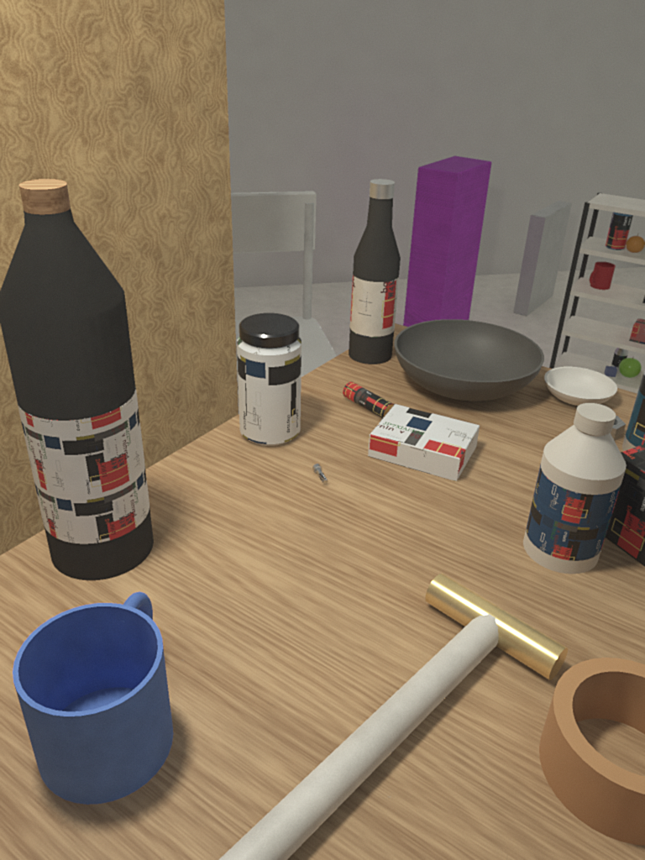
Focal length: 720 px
Q1. Relative to the point at (115, 692), how far back does the point at (616, 223) sit?
A1. About 193.0 cm

Q2. Between the battery @ (367, 399) and the jar @ (269, 378), what's the distance?
A2. About 15.6 cm

Q3. Depth reading at the battery @ (367, 399)?
A3. About 85.0 cm

Q4. Which is closer to where the photo was taken from, the point at (223, 352) or the mug @ (91, 677)?
A4. The mug @ (91, 677)

Q5. I'd like to know which is nearer the camera: the jar @ (269, 378) or the bottle @ (76, 391).
A5. The bottle

Q6. Can you estimate how far the mug @ (91, 677) is from the bottle @ (76, 391)?
A6. About 19.8 cm

